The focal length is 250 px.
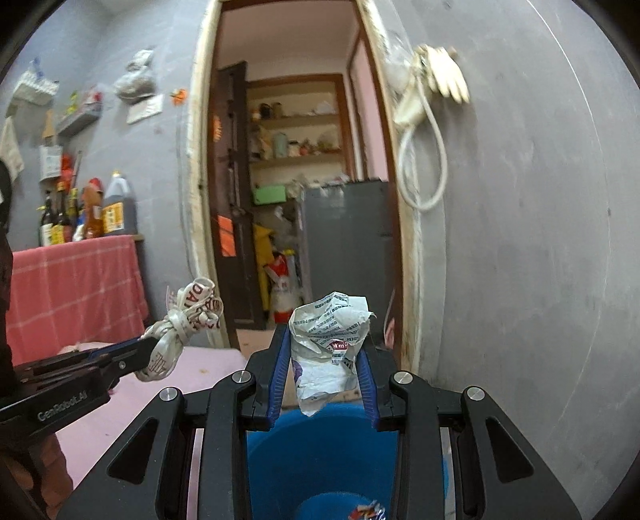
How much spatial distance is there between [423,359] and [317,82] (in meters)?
2.248

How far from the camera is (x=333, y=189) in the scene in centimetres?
109.3

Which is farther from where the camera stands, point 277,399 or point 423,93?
point 423,93

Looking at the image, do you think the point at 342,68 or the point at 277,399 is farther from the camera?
the point at 342,68

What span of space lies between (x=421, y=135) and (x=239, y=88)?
1419 millimetres

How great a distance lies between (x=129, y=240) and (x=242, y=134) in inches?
46.23

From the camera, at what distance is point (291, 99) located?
1.877m

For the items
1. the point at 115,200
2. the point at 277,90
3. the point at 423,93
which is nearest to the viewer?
the point at 423,93

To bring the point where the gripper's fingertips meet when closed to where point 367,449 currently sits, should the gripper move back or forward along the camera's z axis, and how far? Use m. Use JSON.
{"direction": "forward", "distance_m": 0.187}

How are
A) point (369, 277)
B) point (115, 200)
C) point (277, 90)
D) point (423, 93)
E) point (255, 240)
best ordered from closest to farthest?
point (423, 93), point (115, 200), point (369, 277), point (255, 240), point (277, 90)

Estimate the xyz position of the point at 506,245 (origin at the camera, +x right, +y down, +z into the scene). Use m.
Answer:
(0.455, -0.052, 0.466)

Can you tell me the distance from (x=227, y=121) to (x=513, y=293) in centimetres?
180.7

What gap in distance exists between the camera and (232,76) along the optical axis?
1.342 meters

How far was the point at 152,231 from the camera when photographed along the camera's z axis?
0.714 m

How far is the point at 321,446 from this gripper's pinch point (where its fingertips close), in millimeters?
330

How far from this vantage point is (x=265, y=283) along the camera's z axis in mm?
1699

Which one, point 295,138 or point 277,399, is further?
point 295,138

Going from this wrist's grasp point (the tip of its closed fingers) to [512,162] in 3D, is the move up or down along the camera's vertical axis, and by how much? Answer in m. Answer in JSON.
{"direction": "up", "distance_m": 0.273}

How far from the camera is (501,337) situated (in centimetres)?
49.0

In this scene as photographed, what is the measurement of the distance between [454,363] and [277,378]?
0.867 metres

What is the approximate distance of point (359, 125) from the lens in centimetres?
169.8

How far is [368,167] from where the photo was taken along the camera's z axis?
1.703 metres

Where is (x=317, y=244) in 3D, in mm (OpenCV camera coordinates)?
(-2, -106, 1125)

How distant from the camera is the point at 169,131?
0.659 m

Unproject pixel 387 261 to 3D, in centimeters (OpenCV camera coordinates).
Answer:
(33.9, -2.9, 117.6)

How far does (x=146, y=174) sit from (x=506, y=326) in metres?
1.203

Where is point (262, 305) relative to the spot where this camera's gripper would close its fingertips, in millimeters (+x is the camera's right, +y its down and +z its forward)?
(-381, 221, 1515)
